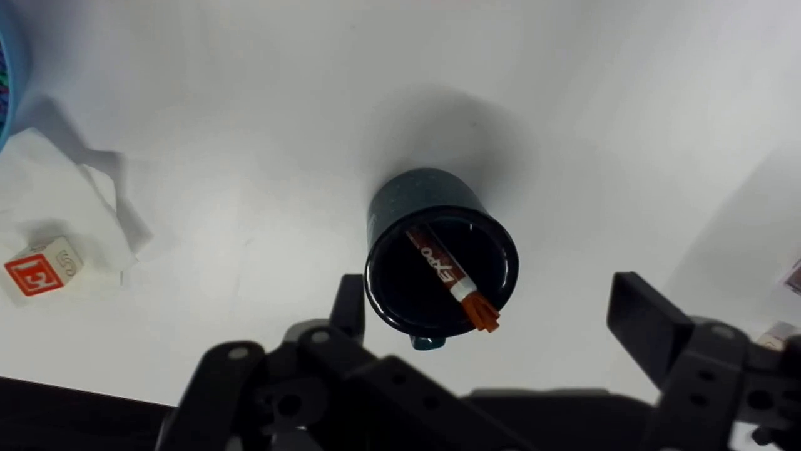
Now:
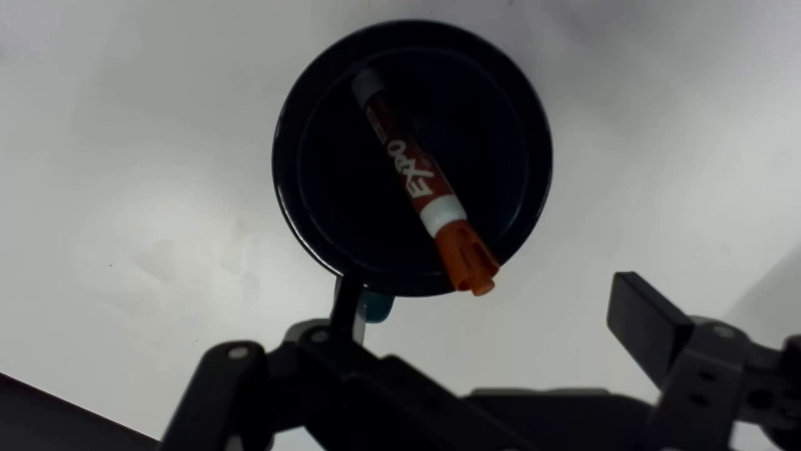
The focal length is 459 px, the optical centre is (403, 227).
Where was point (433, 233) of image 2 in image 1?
[459, 300]
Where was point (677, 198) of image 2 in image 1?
[619, 207]
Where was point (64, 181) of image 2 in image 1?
[227, 297]
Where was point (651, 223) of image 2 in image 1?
[605, 226]
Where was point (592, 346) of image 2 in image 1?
[585, 310]
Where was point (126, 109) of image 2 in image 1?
[254, 249]
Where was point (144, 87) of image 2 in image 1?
[262, 234]
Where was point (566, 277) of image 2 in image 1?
[555, 273]
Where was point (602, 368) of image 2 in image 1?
[596, 322]
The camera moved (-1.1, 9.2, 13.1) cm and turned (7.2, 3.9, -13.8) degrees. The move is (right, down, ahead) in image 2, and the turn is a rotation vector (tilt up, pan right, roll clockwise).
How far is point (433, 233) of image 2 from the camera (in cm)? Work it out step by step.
Same point in image 1: (459, 300)
Lens distortion: small
Without the rotation = (459, 300) rotated by (-7.2, -3.9, 13.8) degrees = (402, 368)
Parallax in y = 368 - 233 = 135 px
Pixels from centre = 368 - 227 = 141 px
Depth = (focal length * move down - pixels from centre * move ahead) / parallax = (459 * 9.2 - 141 * 13.1) / 135 = (4222.8 - 1847.1) / 135 = 2375.7 / 135 = 17.6 cm
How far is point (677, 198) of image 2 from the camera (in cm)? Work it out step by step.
Same point in image 1: (619, 207)
Lens distortion: small
Without the rotation = (619, 207) rotated by (-7.2, -3.9, 13.8) degrees = (576, 311)
Parallax in y = 311 - 198 = 113 px
Pixels from centre = 311 - 227 = 84 px
Depth = (focal length * move down - pixels from centre * move ahead) / parallax = (459 * 9.2 - 84 * 13.1) / 113 = (4222.8 - 1100.4) / 113 = 3122.4 / 113 = 27.6 cm
